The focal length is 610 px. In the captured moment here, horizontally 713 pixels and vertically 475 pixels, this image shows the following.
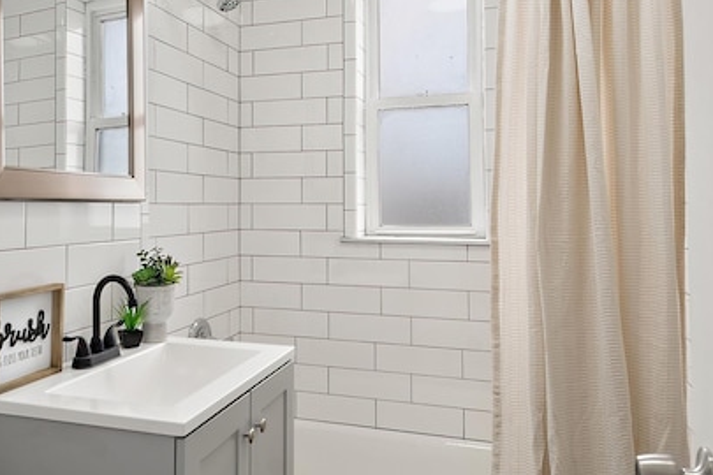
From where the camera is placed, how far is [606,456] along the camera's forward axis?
5.34 ft

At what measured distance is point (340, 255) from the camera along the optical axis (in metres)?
2.59

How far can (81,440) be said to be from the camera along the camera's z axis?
113 centimetres

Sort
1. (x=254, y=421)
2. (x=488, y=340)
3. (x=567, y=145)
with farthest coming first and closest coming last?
1. (x=488, y=340)
2. (x=567, y=145)
3. (x=254, y=421)

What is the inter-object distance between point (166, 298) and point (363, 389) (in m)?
1.13

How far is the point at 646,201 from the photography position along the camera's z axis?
64.7 inches

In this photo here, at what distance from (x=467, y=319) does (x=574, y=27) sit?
119 centimetres

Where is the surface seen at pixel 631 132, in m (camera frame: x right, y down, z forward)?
(0.71, -0.27, 1.66)

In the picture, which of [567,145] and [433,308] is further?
[433,308]

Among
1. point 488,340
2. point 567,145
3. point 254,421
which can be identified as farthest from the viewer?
point 488,340

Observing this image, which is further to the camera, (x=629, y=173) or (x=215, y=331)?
(x=215, y=331)

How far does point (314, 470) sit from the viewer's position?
101 inches

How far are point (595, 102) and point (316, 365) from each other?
5.13ft

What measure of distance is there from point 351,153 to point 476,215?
1.91 feet

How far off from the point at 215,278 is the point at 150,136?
2.31ft

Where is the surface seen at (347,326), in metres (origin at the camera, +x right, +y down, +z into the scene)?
(-0.04, 0.38, 2.60)

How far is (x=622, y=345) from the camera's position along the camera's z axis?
161cm

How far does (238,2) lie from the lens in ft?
8.06

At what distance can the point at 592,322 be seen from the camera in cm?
165

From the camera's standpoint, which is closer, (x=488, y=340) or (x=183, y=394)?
(x=183, y=394)

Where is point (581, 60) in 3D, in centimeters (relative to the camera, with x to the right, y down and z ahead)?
(59, -46, 166)

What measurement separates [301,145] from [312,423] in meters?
1.21

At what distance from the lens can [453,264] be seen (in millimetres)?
2479
